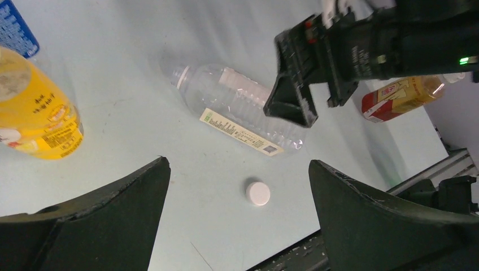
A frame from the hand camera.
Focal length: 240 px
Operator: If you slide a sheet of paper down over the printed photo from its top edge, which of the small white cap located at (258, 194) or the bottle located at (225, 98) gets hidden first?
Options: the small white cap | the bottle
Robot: the bottle
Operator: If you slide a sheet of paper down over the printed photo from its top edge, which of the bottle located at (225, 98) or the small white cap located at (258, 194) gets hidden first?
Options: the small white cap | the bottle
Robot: the bottle
